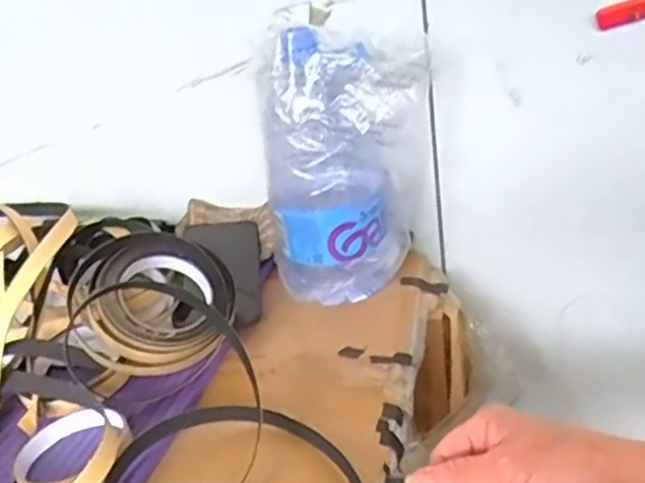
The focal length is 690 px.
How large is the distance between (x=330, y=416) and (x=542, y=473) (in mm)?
191

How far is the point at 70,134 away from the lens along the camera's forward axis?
0.805m

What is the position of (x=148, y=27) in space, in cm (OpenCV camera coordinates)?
(-17.9, -22.0, 71.1)

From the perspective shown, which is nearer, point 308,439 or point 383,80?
point 308,439

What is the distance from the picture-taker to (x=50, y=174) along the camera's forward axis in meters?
0.832

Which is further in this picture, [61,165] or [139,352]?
[61,165]

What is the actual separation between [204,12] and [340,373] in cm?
38.2

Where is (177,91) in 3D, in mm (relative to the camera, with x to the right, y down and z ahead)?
(-155, -160, 737)

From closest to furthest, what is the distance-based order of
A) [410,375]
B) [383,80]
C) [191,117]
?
[410,375]
[383,80]
[191,117]

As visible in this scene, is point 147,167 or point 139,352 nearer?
point 139,352

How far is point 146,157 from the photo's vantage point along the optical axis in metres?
0.790

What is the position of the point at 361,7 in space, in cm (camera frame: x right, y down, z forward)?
(3.7, -22.2, 65.7)

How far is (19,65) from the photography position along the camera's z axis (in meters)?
0.772

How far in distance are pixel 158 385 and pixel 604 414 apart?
51.7cm

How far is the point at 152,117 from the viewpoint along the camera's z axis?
763mm

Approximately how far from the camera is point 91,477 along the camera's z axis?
0.446m

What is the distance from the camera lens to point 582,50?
0.617 m

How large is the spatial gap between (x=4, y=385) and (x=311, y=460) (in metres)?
0.275

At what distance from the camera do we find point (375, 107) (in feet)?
2.120

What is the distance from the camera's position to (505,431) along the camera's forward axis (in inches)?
14.89

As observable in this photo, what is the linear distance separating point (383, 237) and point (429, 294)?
76 mm

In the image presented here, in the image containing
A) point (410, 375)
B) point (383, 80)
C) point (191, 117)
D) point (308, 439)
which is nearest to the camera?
point (308, 439)

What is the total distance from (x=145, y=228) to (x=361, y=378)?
0.902 feet
